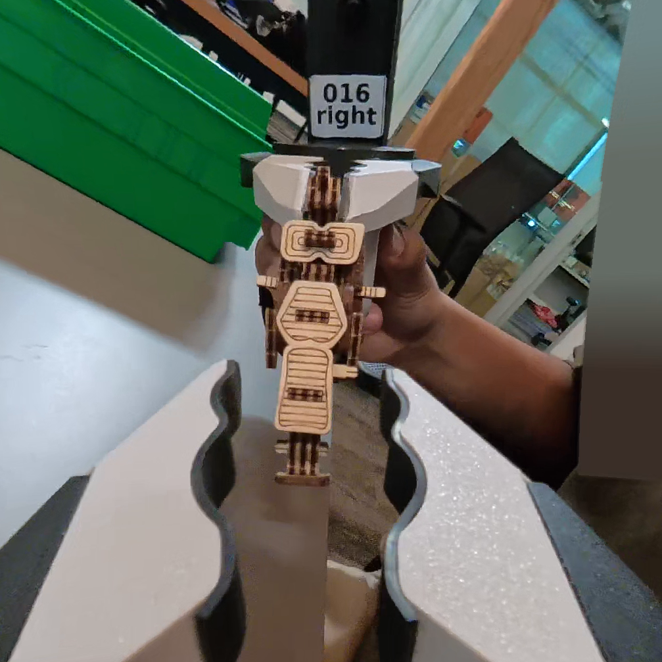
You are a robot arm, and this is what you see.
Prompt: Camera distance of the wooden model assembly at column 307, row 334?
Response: 14.9 centimetres

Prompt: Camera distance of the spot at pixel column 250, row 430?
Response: 29.0 centimetres

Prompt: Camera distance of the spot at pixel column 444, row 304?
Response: 33.5 centimetres

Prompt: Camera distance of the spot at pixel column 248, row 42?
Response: 149.2 centimetres

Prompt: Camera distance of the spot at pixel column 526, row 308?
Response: 461.3 centimetres

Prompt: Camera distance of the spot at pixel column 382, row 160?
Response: 26.0 centimetres

